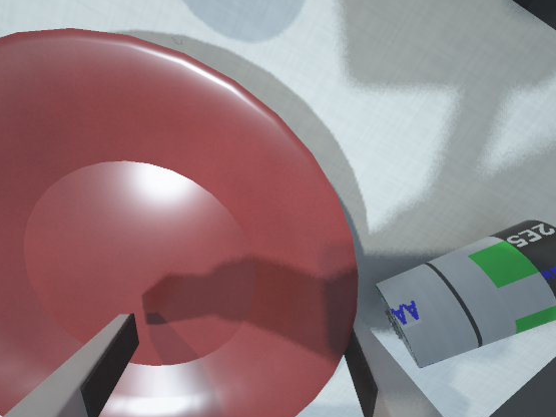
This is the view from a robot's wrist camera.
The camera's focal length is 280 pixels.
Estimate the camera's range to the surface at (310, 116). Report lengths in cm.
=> 10.4
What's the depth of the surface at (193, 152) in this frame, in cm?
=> 9.9
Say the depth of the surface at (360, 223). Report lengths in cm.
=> 11.7
